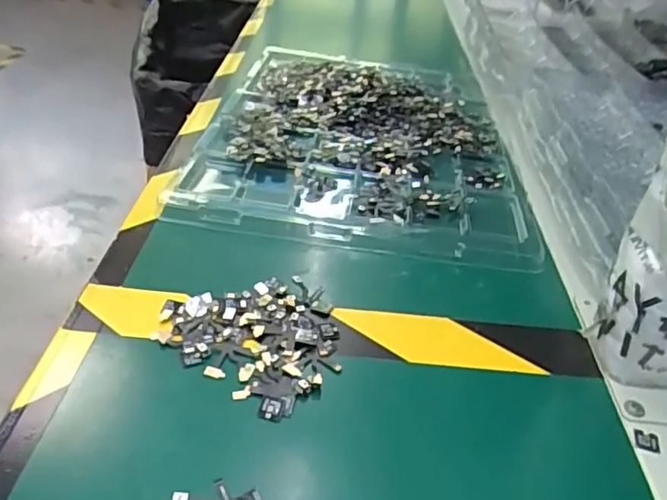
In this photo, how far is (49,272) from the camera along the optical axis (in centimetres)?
159.3

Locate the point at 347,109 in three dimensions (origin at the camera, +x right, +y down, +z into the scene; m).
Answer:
(0.014, -0.139, 0.589)

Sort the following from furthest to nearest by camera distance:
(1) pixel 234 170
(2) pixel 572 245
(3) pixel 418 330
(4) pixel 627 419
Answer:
1. (1) pixel 234 170
2. (2) pixel 572 245
3. (3) pixel 418 330
4. (4) pixel 627 419

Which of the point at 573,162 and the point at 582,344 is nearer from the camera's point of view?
the point at 582,344

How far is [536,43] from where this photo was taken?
0.75 m

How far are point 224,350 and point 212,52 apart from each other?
1.28 metres

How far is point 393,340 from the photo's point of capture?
0.34m

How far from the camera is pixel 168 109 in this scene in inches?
37.92

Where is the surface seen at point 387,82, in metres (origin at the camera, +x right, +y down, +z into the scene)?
(0.058, -0.180, 0.642)

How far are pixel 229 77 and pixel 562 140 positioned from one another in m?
0.38

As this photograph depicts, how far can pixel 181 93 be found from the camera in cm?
95.4

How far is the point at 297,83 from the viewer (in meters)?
0.63

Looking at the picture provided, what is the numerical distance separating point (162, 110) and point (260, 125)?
48.4cm

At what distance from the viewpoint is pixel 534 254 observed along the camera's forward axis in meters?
0.41

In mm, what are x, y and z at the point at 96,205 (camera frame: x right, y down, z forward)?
(-728, -137, 1838)

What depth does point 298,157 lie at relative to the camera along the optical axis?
1.662 ft

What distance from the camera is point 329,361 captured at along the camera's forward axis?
1.065 ft

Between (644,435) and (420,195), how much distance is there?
0.23 metres

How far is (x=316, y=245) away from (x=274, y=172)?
9.9 cm

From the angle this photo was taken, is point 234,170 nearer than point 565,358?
No

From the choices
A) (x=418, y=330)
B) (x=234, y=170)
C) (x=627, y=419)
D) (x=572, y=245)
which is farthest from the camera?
(x=234, y=170)

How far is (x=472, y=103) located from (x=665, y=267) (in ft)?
1.38
